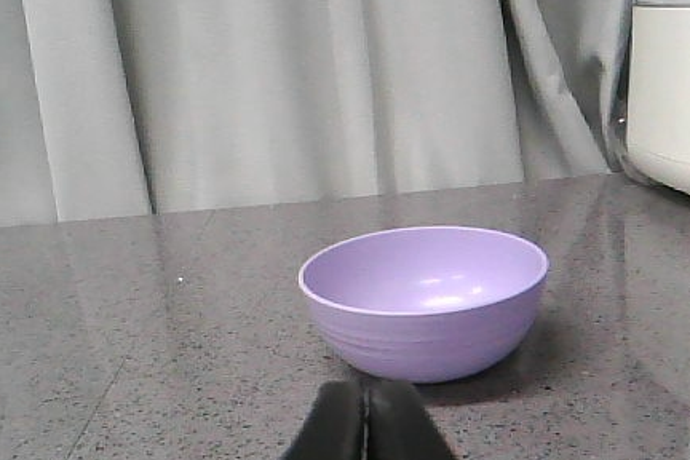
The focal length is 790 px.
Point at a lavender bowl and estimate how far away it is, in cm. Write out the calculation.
Position in the image: (395, 329)
Edges: (310, 310), (538, 299)
Apparent size = √((538 − 310)² + (310 − 299)²) = 228 px
Physical size ≈ 11.3 cm
Depth = focal length × physical size ÷ apparent size = 790 × 11.3 ÷ 228 = 39.2 cm
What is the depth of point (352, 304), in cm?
46.3
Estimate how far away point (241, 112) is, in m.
0.784
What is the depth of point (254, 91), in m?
0.777
